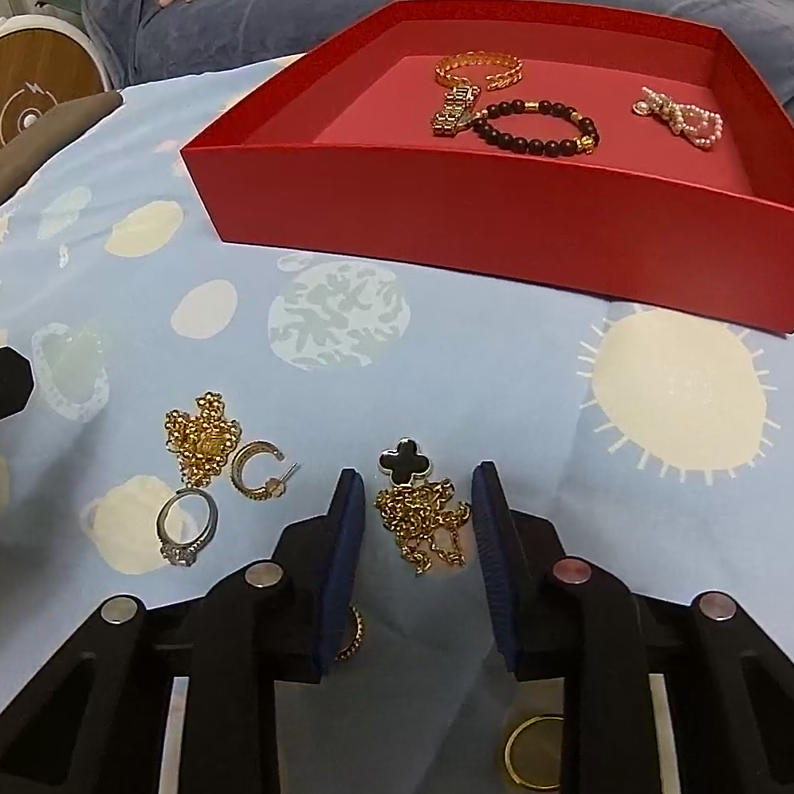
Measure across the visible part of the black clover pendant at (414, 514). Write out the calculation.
Actual span ~ 2.0 cm
Edges: (390, 532), (453, 487)
Span in pixels = sqrt((453 - 390)**2 + (532 - 487)**2) = 77 px
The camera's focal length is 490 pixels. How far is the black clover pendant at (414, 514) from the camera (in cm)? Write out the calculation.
Distance from the camera = focal length * actual span / span in pixels = 490 * 2.0 / 77 = 12.7 cm
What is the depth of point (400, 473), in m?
0.13
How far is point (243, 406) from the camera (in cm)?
15.0
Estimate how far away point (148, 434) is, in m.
0.15
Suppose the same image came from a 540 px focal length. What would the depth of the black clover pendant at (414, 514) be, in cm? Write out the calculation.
Distance from the camera = focal length * actual span / span in pixels = 540 * 2.0 / 77 = 14.0 cm
